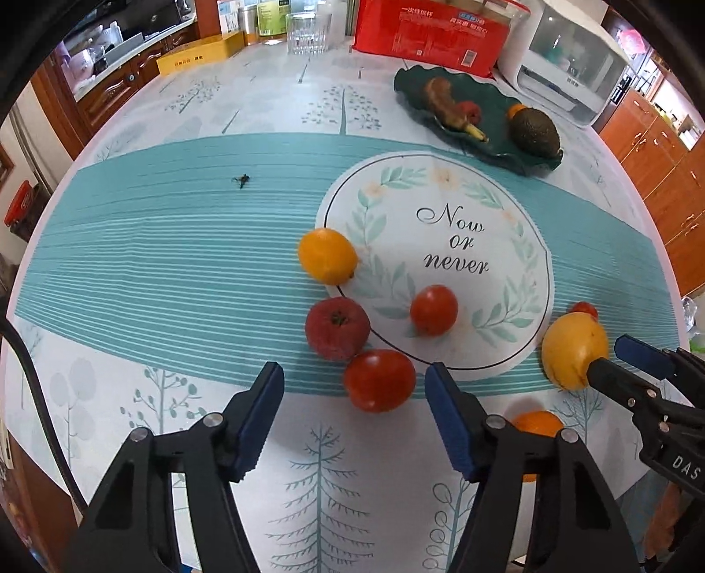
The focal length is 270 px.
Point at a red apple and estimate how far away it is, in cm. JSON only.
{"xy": [338, 328], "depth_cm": 13.0}
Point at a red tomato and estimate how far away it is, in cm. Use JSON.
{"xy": [379, 380], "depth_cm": 12.3}
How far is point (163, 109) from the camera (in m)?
0.251
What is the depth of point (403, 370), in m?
0.128
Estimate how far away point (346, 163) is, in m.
0.210
